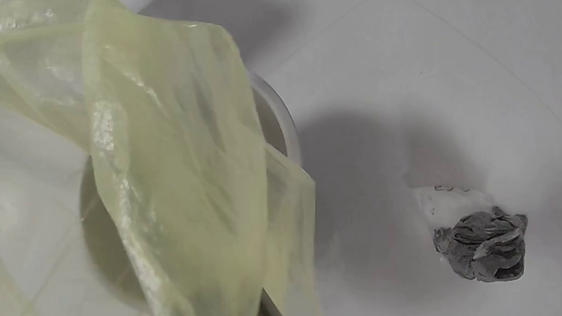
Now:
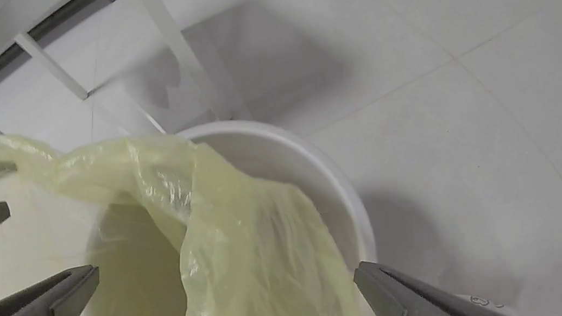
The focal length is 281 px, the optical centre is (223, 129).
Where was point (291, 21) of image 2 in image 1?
out of view
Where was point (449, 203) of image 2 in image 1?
[399, 110]
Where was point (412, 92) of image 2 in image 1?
[349, 21]
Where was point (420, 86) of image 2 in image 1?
[355, 15]
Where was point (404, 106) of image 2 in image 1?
[343, 35]
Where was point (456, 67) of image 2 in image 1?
out of view
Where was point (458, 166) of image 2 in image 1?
[401, 77]
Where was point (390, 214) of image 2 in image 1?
[345, 131]
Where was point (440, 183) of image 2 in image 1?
[387, 94]
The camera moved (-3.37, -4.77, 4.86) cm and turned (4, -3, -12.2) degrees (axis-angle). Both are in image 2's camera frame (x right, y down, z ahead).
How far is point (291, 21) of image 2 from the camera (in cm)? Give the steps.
In image 1: out of view, so can't triangulate
Estimated depth ≈ 64.5 cm
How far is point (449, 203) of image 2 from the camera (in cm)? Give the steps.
In image 1: (399, 110)
Lens distortion: too large to triangulate
Estimated depth ≈ 32.7 cm
